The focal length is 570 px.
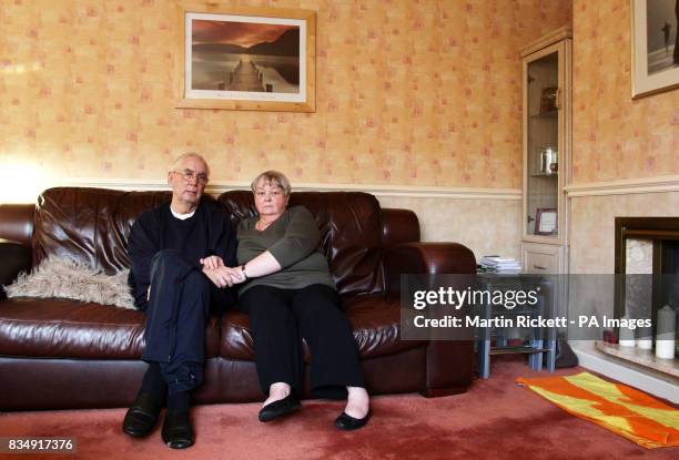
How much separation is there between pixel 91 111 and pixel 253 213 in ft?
3.69

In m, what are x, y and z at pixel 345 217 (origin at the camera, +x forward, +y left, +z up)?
(2.84, -0.03, 0.06)

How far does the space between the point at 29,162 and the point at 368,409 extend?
7.47 ft

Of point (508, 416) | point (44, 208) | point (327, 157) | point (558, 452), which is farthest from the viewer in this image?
point (327, 157)

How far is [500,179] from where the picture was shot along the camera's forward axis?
354cm

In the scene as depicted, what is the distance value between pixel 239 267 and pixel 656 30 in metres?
2.09

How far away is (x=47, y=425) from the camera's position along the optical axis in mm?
1961

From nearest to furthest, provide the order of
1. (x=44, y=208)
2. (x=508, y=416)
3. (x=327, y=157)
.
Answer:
(x=508, y=416), (x=44, y=208), (x=327, y=157)

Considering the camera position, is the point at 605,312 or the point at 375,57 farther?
the point at 375,57

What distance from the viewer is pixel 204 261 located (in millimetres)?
2305

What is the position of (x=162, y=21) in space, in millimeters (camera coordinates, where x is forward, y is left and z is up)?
(3125, 977, 1152)

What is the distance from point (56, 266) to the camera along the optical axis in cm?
240

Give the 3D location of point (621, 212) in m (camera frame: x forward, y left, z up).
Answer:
(2.69, -1.34, 0.08)

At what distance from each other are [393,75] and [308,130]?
2.01 ft

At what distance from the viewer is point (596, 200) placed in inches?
113

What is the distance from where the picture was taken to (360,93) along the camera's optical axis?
3.34 m

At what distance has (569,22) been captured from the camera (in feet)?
12.0

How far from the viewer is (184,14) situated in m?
3.12

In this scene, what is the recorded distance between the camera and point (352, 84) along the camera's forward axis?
333 cm

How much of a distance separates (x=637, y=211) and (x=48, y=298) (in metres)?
2.58

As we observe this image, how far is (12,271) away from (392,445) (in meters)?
1.73

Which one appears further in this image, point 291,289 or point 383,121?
point 383,121

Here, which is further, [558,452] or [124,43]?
[124,43]
